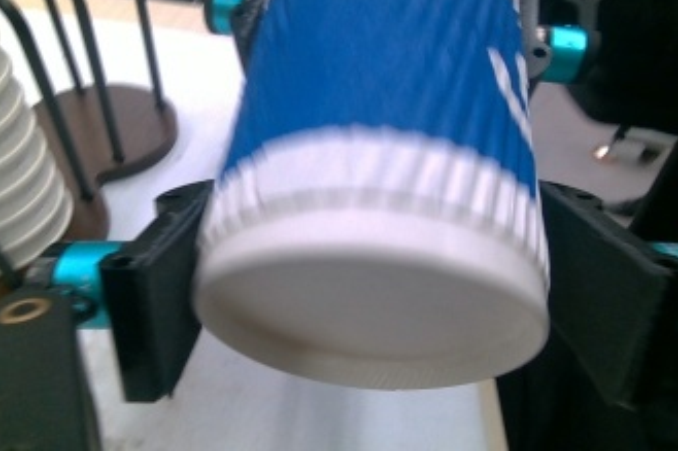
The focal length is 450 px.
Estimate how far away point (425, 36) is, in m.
0.09
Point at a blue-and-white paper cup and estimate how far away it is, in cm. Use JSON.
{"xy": [371, 270], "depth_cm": 7.3}
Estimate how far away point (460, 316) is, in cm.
8.3
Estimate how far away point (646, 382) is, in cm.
7.2
